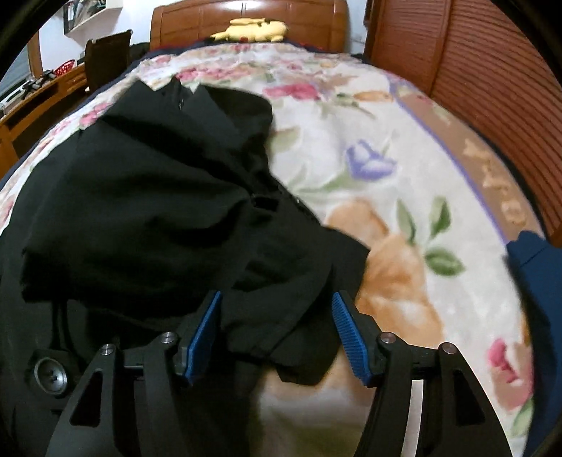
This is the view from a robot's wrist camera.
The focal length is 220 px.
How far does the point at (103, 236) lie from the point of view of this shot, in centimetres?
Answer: 9.5
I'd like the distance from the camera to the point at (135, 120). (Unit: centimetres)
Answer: 12.3
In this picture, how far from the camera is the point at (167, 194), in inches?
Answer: 5.0
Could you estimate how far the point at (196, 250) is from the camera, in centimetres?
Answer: 12.7
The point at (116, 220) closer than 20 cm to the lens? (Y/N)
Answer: Y
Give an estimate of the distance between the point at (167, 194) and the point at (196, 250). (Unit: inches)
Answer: 1.5
